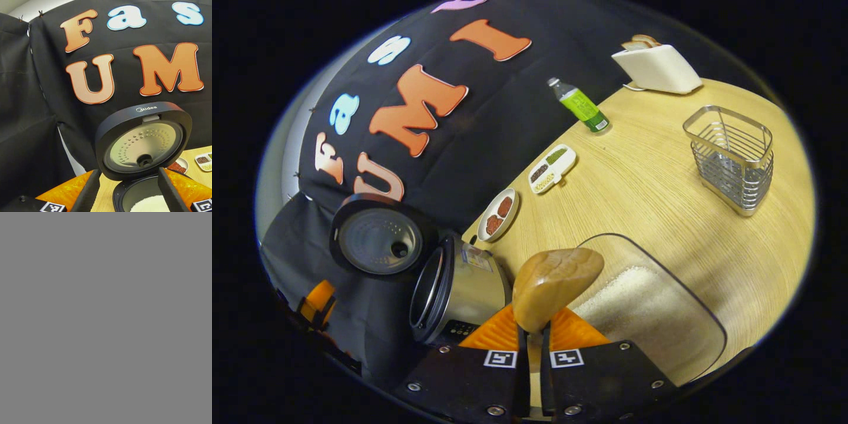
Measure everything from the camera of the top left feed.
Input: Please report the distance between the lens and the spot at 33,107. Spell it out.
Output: Eighty-five centimetres.
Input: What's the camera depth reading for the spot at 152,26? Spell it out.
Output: Sixty-three centimetres.
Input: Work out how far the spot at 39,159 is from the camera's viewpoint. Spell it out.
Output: Seventy-four centimetres.
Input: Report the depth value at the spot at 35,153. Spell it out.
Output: Seventy-three centimetres.
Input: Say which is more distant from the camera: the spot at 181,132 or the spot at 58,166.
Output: The spot at 58,166.
